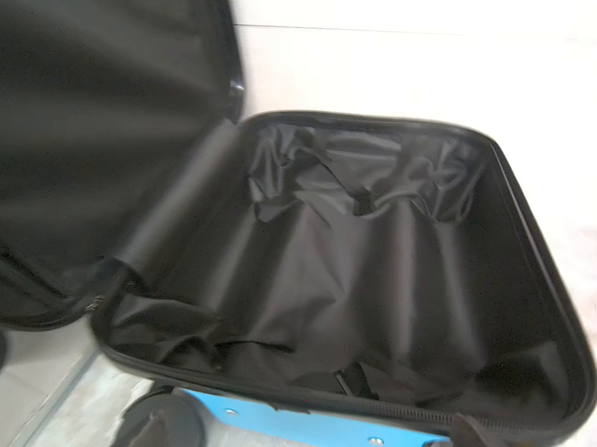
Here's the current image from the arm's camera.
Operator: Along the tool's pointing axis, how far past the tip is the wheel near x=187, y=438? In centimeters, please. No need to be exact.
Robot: 7 cm.
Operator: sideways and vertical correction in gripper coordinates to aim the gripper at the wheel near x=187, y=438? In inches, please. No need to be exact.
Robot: Left: 3 in / down: 4 in.
